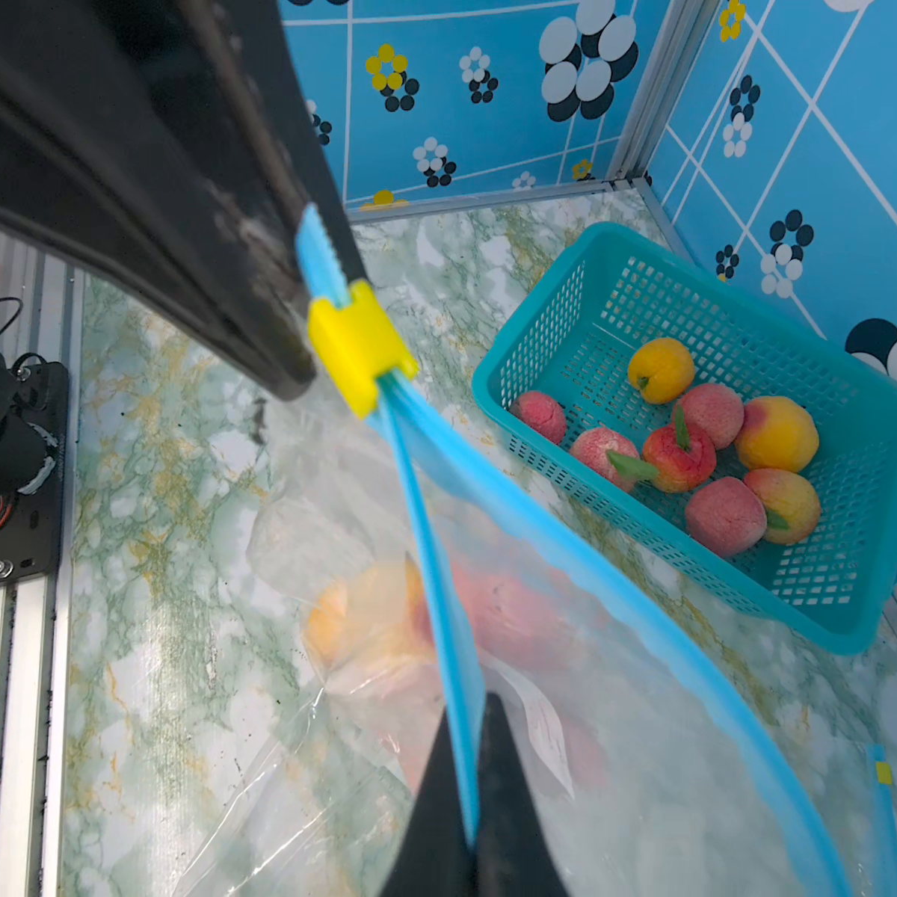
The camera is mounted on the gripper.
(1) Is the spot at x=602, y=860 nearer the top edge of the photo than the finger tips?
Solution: no
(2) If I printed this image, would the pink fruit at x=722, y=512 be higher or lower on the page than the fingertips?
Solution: higher
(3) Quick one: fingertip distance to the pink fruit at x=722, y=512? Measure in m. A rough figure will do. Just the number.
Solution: 0.42
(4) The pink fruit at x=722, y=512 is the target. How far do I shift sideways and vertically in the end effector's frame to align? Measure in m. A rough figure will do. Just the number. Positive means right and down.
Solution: (0.24, 0.17)
